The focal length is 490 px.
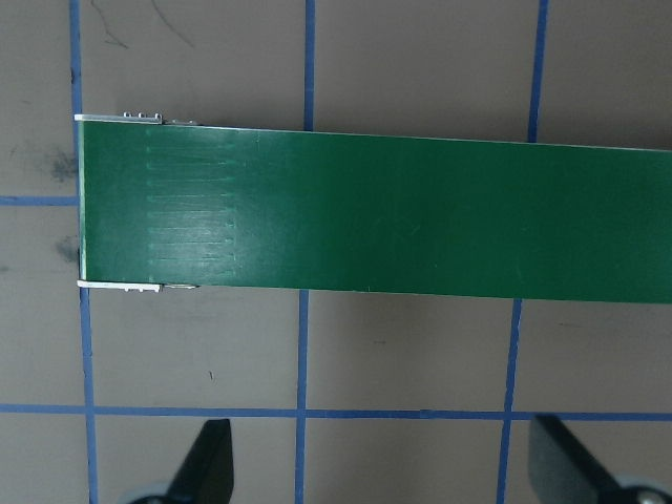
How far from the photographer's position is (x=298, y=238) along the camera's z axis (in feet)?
1.50

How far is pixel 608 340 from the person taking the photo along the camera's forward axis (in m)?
0.56

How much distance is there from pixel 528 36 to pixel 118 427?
627mm

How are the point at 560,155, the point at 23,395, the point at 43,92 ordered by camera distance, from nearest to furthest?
the point at 560,155, the point at 43,92, the point at 23,395

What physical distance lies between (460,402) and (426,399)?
4.0 centimetres

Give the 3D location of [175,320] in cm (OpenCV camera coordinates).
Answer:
(-18.5, 8.0, 54.1)

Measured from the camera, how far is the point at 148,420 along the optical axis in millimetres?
555

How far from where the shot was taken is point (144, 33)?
500 mm

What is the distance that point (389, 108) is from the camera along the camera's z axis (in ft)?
1.70

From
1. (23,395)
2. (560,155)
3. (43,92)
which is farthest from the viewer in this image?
(23,395)

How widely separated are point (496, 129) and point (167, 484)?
0.55 m

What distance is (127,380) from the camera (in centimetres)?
54.8

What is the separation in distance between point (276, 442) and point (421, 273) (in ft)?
0.89

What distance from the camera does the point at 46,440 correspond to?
0.55m

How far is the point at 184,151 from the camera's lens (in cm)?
44.5

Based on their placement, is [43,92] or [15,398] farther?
[15,398]

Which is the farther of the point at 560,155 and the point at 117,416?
the point at 117,416

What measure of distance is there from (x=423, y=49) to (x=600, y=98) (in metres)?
0.20

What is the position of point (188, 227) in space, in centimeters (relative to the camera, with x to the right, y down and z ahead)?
(-14.4, -2.0, 45.5)

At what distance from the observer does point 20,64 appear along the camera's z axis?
50.1cm

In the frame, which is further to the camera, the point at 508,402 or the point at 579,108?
the point at 508,402

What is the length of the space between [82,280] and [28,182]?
145mm

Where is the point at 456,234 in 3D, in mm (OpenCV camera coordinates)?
(109, -14, 461)
